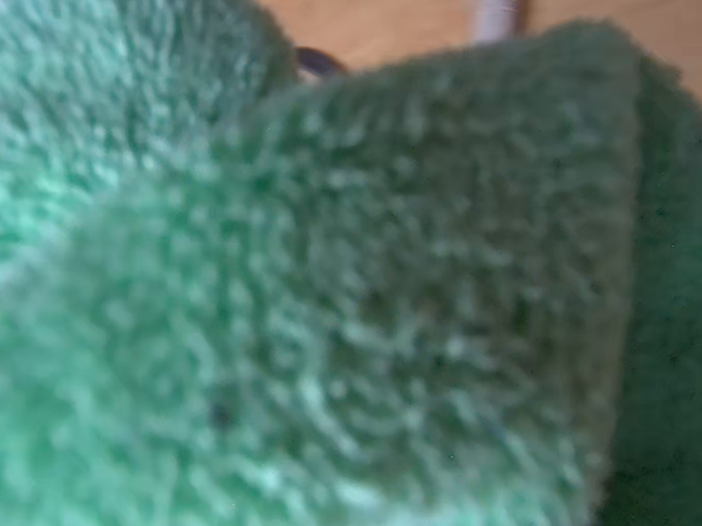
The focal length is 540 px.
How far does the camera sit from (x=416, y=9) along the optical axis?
0.40 metres

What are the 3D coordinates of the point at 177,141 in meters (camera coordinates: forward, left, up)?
(0.050, 0.017, 0.011)

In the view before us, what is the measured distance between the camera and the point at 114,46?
4.8 centimetres

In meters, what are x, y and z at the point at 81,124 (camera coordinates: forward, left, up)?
(0.047, 0.024, 0.012)

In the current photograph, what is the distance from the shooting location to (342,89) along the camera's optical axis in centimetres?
5.4

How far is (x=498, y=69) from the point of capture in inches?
2.53

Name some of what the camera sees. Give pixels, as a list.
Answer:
- green fluffy rag [139,335]

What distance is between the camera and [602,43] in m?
0.07

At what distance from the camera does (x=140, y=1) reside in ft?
0.16

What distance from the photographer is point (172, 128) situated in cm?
5.0

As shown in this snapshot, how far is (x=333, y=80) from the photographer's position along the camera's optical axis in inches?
2.12

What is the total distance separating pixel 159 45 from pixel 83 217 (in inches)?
0.66
